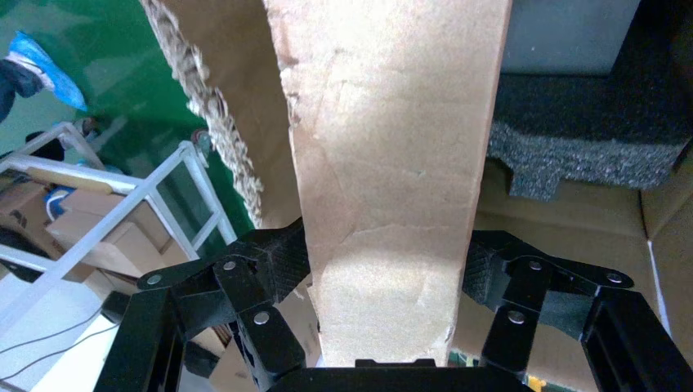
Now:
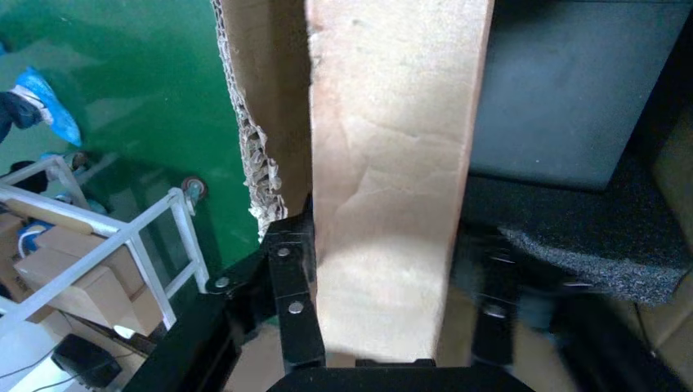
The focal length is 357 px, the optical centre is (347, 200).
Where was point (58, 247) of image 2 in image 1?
[83, 208]
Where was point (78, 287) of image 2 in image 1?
[108, 243]
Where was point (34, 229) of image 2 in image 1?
[58, 193]
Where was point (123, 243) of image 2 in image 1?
[143, 199]
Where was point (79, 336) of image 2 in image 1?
[121, 292]
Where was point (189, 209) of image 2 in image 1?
[202, 161]
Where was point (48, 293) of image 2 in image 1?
[81, 250]
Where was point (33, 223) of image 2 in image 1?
[56, 188]
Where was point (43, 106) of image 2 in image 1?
[41, 72]
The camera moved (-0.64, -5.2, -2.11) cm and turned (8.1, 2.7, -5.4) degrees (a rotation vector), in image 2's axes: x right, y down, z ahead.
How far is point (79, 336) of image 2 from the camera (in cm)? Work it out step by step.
Match in image 1: (121, 292)
Lens distortion: small
With the camera's turn undone = (121, 292) rotated by (-8.1, -2.7, 5.4) degrees = (75, 328)
Parallax in y = 328 − 336 = -8 px, too small to triangulate
Depth by eye ≈ 175.2 cm
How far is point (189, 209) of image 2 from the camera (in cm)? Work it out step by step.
Match in image 1: (202, 161)
Lens distortion: small
With the camera's turn undone = (202, 161) rotated by (-8.1, -2.7, 5.4) degrees = (185, 197)
Parallax in y = 197 − 209 = -12 px
Pixels from centre = 197 − 200 = -3 px
Depth = (focal length × move down − pixels from centre × move ahead) ÷ parallax = (357 × (-5.2) − (-3) × (-2.11)) ÷ (-12) = (-1856.4 − 6.33) ÷ (-12) = -1862.73 ÷ (-12) = 155.2 cm
